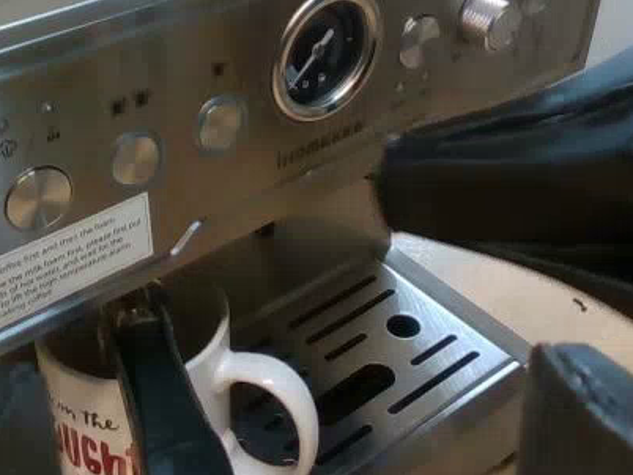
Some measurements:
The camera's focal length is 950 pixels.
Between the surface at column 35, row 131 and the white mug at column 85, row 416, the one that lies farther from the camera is the white mug at column 85, row 416.
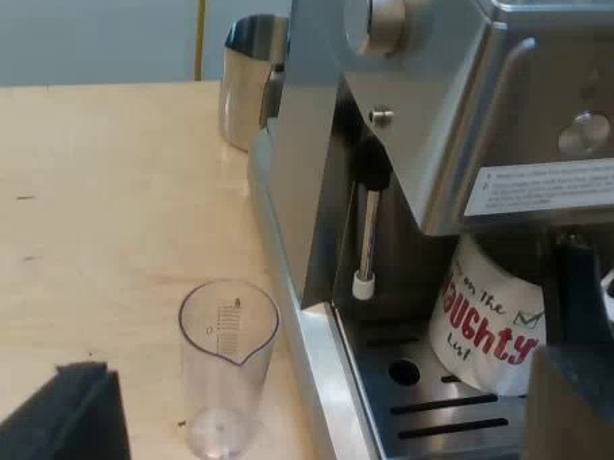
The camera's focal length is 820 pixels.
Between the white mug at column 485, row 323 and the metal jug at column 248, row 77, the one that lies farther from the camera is the metal jug.
